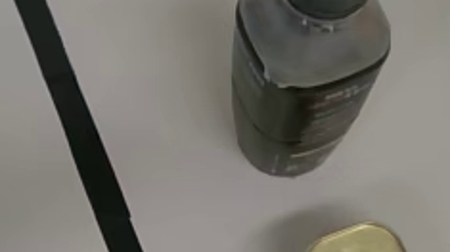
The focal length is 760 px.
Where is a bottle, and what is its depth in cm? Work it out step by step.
Pixel: (313, 39)
Edge pixels: (234, 47), (387, 47)
Span in pixels = 387 − 234 = 153 px
Physical span ≈ 7.3 cm
Depth = focal length × physical span / span in pixels = 760 × 7.3 / 153 = 36.3 cm
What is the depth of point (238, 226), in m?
0.448
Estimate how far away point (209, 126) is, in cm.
46.8
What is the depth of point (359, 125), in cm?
47.3
